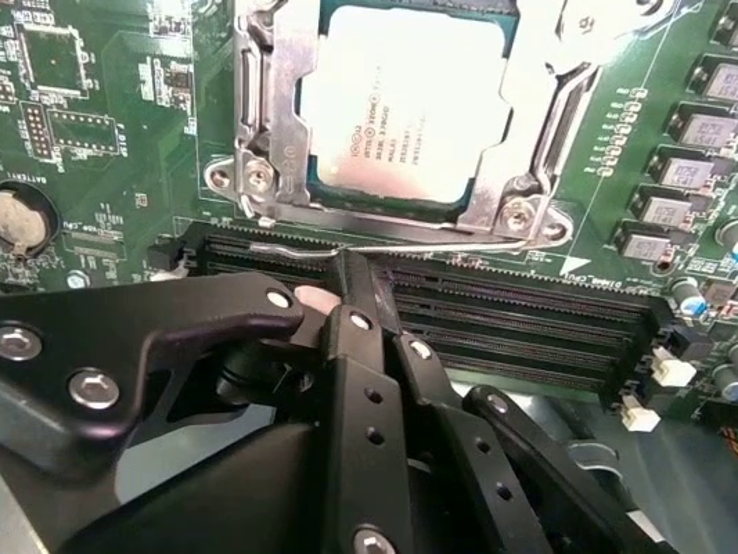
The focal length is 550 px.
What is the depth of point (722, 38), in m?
0.116
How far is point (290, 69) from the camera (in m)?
0.130
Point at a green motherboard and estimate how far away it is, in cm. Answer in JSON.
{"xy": [87, 93], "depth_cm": 15.0}
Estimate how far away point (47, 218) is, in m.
0.173
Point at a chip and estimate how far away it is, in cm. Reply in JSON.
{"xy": [405, 122], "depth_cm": 13.2}
